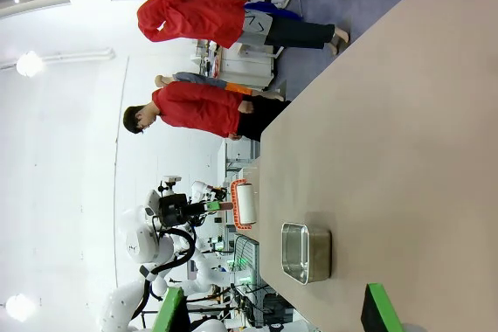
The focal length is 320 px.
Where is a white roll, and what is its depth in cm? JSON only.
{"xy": [245, 191], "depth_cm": 82.2}
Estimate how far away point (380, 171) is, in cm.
48.3
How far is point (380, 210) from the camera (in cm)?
48.2
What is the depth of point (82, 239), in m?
3.904
